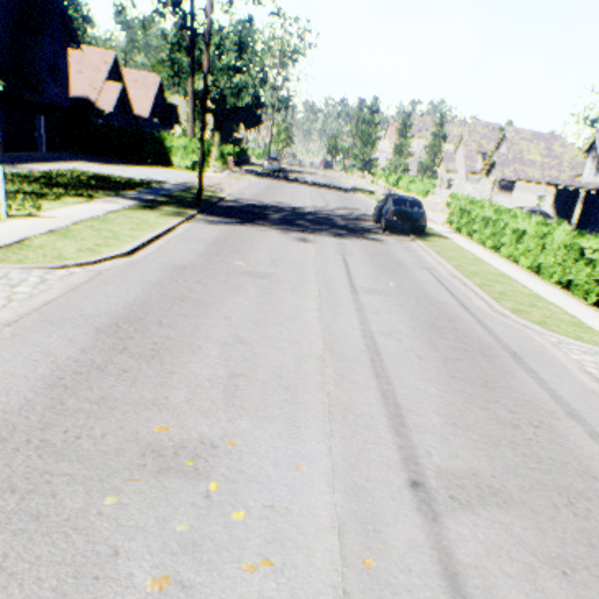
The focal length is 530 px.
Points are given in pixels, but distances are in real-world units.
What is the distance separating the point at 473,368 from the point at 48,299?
6.90 meters

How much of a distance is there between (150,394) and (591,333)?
9.72 metres

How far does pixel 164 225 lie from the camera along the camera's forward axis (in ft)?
54.9

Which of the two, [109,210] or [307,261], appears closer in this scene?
[307,261]

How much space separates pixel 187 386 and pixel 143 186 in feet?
74.4

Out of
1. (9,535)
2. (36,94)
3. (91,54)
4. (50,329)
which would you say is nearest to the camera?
(9,535)

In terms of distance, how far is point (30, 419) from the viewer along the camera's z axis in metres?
5.24

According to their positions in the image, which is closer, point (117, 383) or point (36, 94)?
point (117, 383)

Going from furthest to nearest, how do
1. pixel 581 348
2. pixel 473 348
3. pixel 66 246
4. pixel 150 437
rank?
pixel 66 246, pixel 581 348, pixel 473 348, pixel 150 437

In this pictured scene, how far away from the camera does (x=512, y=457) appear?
5.61m

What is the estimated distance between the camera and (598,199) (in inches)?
1394

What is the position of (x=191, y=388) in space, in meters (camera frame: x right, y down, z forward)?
(-1.28, 1.10, 6.34)

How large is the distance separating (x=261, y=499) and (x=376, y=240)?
1784 centimetres

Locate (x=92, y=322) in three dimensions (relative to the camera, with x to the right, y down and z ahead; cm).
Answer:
(-302, 40, 804)

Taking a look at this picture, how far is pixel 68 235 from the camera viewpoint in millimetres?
13360

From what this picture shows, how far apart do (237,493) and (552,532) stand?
2.87 m

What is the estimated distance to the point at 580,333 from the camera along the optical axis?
437 inches

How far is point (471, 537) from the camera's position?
13.7 feet

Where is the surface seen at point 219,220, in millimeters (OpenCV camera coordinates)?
(-2867, -2738, 20201)

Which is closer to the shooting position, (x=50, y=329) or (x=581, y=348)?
(x=50, y=329)

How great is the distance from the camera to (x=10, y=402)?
217 inches

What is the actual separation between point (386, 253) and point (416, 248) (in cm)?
286

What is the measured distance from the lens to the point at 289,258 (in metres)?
15.1
